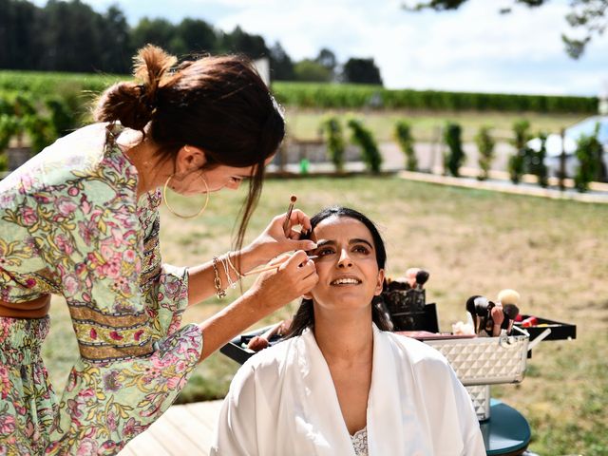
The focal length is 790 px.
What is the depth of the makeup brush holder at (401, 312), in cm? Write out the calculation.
Endpoints: (384, 304), (425, 304)
Physical size ~ 16.9 cm
Size in pixels = 425 - 384 = 41 px
Distance = focal length * physical size / size in pixels = 790 * 16.9 / 41 = 325.6 cm
